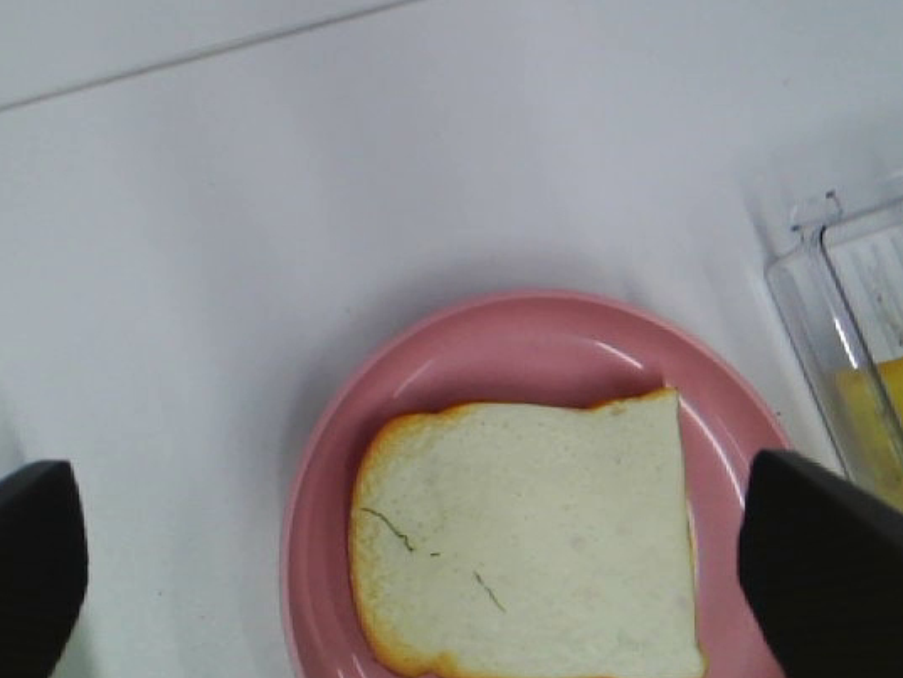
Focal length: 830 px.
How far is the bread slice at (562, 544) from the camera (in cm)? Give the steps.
Real span ≈ 12.9 cm
Edges: (349, 561), (688, 534)
Span in the image = √((688 - 349)² + (561 - 534)²) = 340 px
Depth = focal length × real span / span in the image = 830 × 12.9 / 340 = 31.5 cm
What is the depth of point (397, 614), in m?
0.304
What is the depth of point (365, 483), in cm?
31.1
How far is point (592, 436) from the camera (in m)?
0.323
